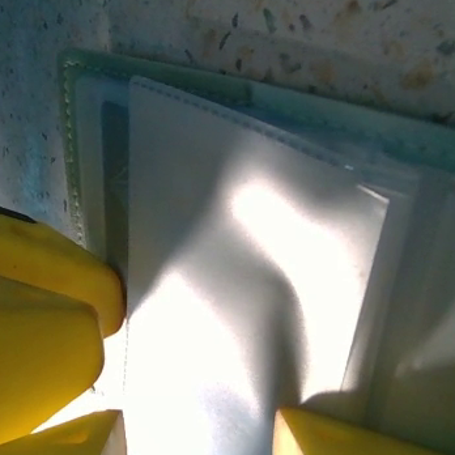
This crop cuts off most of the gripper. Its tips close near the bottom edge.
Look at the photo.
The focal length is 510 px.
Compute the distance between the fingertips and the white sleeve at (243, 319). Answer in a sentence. The separation between the fingertips and the white sleeve at (243, 319) measures 2.2 cm.
